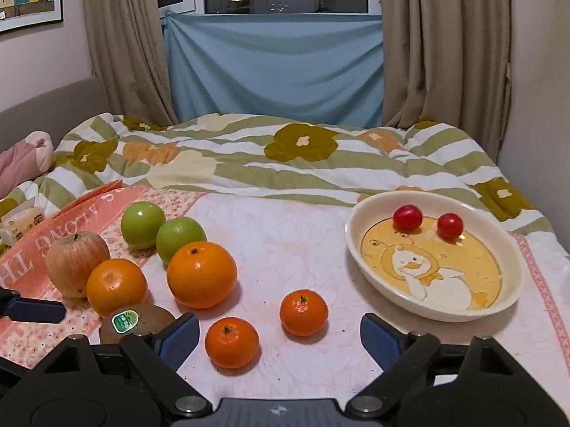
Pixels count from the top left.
Tell me the distance between the blue sheet near (273, 68) and the striped floral quilt near (273, 169). Answer in centimetres.
83.4 centimeters.
The dish near (433, 311) — depth, in centimetres?
20.1 centimeters.
How wide does the hand have to open to take the mandarins near (231, 342), in centimetres?
4.0 centimeters.
